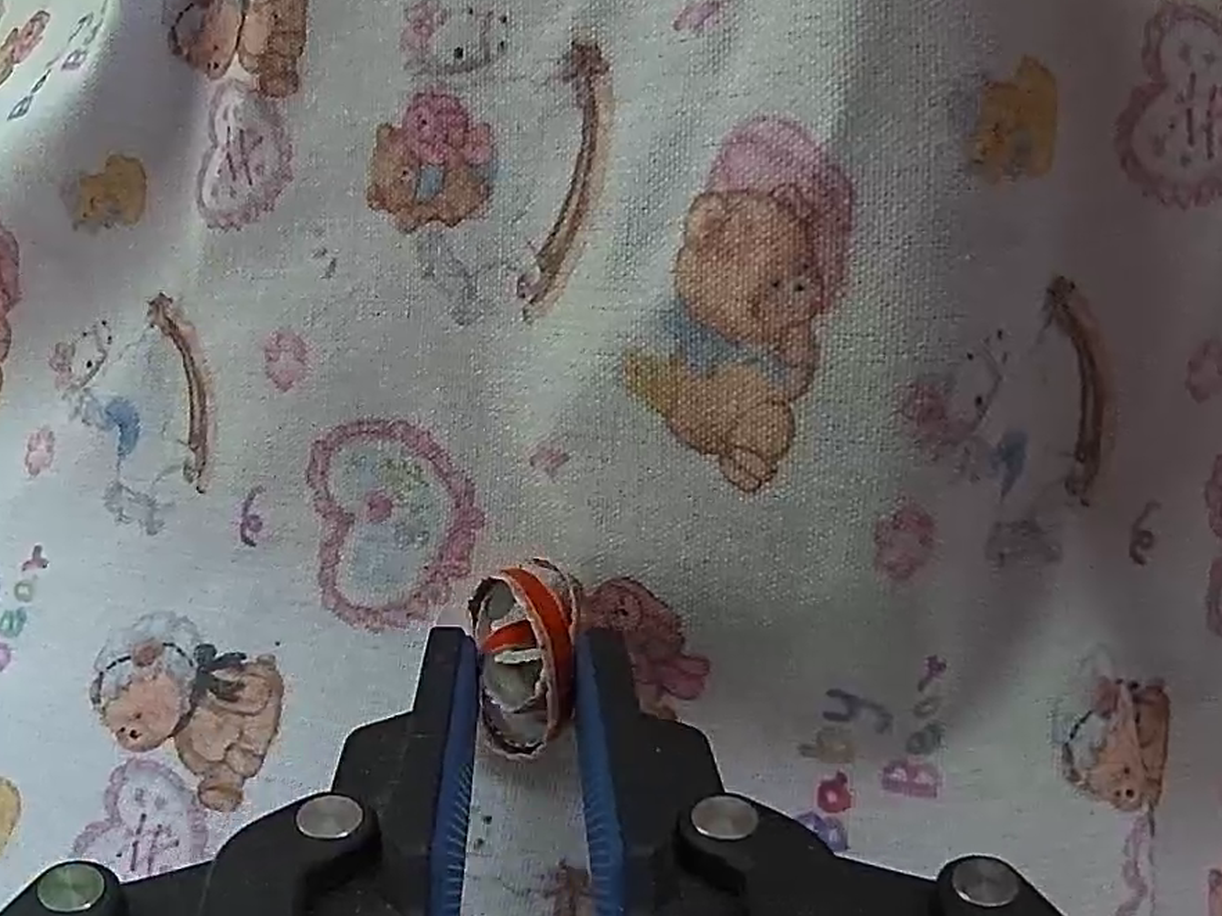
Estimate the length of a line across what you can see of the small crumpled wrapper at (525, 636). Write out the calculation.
Physical size: about 2.8 cm
Opposite edges: (517, 565), (539, 751)
Size in pixels = sqrt((539 - 517)^2 + (751 - 565)^2) = 187 px
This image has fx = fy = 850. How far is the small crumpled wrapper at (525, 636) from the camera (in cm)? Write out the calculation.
Distance from the camera = focal length * physical size / size in pixels = 850 * 2.8 / 187 = 12.7 cm
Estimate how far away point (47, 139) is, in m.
0.146
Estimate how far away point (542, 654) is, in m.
0.121
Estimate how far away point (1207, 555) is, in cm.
10.8
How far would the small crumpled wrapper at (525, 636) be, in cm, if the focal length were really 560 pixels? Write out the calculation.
Distance from the camera = focal length * physical size / size in pixels = 560 * 2.8 / 187 = 8.4 cm
